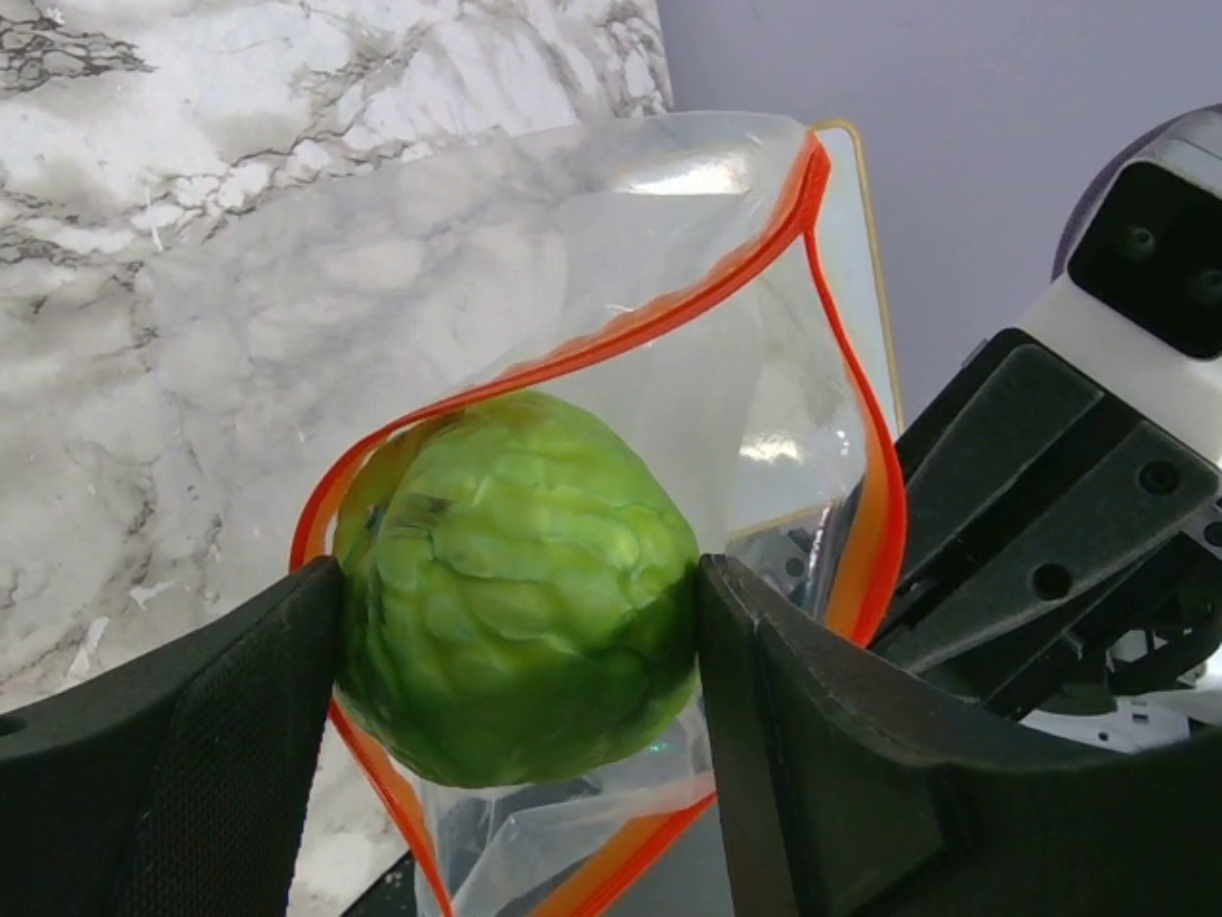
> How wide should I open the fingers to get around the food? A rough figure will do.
It measures about 0.06 m.
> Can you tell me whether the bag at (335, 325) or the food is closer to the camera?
The food is closer to the camera.
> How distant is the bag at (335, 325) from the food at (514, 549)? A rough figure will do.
approx 0.31 m
